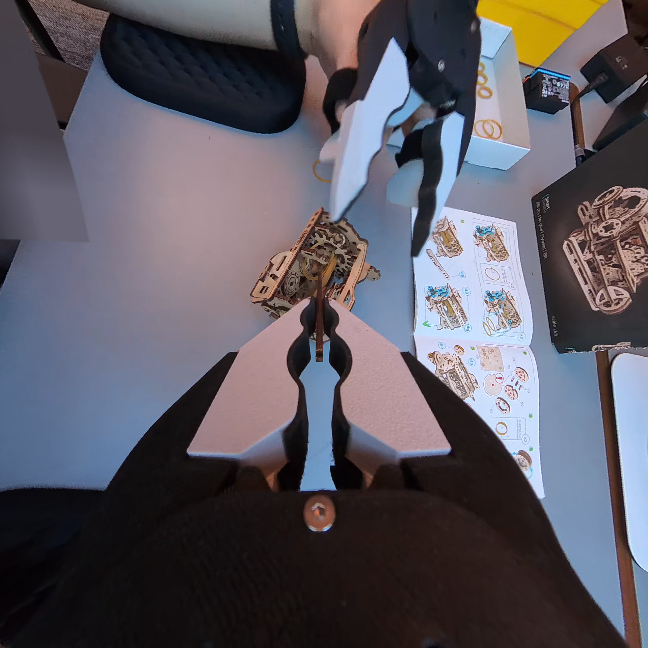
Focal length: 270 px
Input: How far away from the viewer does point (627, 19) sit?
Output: 1976 millimeters
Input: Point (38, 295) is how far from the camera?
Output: 209 millimeters
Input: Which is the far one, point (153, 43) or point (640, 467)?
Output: point (640, 467)
